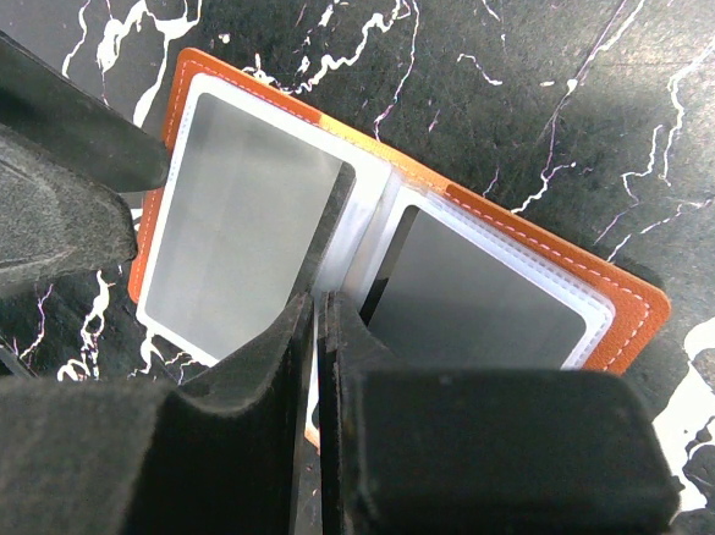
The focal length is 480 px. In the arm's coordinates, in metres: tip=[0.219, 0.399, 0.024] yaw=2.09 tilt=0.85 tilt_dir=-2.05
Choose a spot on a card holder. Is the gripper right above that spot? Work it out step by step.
Card holder: pixel (281, 204)
Spot straight below the gripper: (316, 300)
Error right in the picture ≈ -0.010 m
Error up in the picture ≈ 0.030 m
Picture right, in the arm's axes = (cos(yaw), sin(yaw)) = (cos(2.09), sin(2.09)) = (-0.496, 0.868)
Picture up, in the arm's axes = (-sin(yaw), cos(yaw)) = (-0.868, -0.496)
Move = error right × picture right + error up × picture up = -0.010 × (-0.496, 0.868) + 0.030 × (-0.868, -0.496) = (-0.021, -0.024) m
Goal = tip + move = (0.219, 0.399) + (-0.021, -0.024) = (0.198, 0.375) m
Distance to move = √((-0.021)² + (-0.024)²) = 0.032 m
Lined up (within 0.02 m)? 0.032 ≥ 0.02, so no
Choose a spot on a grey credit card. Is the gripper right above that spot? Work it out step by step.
Grey credit card: pixel (446, 305)
Spot straight below the gripper: (316, 300)
Error right in the picture ≈ 0.041 m
Error up in the picture ≈ 0.005 m
Picture right, in the arm's axes = (cos(yaw), sin(yaw)) = (cos(2.09), sin(2.09)) = (-0.496, 0.868)
Picture up, in the arm's axes = (-sin(yaw), cos(yaw)) = (-0.868, -0.496)
Move = error right × picture right + error up × picture up = 0.041 × (-0.496, 0.868) + 0.005 × (-0.868, -0.496) = (-0.025, 0.033) m
Goal = tip + move = (0.219, 0.399) + (-0.025, 0.033) = (0.194, 0.432) m
Distance to move = √((-0.025)² + 0.033²) = 0.041 m
Lined up (within 0.02 m)? 0.041 ≥ 0.02, so no
